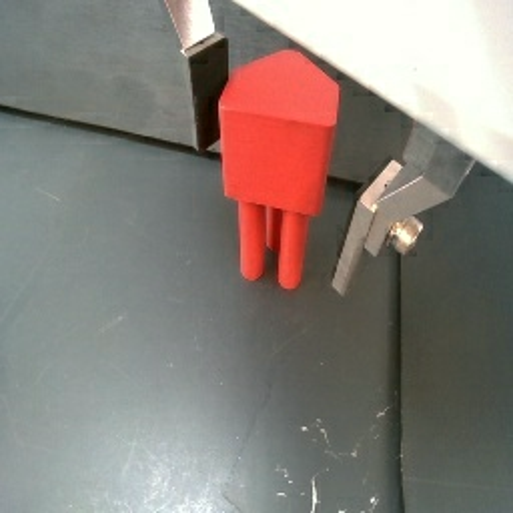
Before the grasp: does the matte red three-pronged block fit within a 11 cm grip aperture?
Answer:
Yes
